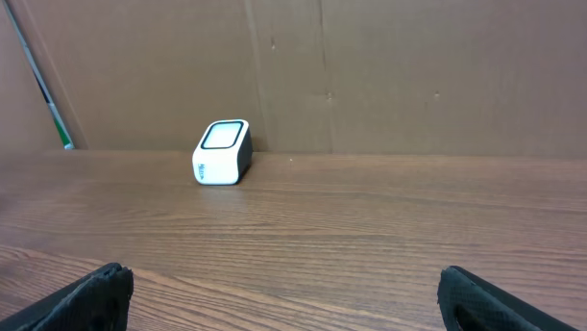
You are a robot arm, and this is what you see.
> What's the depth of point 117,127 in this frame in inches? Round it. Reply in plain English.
Close to 35 inches.
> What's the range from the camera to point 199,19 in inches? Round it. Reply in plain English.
Depth: 25 inches.
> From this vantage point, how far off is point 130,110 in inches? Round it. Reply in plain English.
I'd say 33 inches.
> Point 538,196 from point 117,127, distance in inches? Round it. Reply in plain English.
About 38 inches.
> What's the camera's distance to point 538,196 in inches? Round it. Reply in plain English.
It's about 17 inches away.
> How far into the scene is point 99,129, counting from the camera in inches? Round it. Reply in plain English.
That's 36 inches.
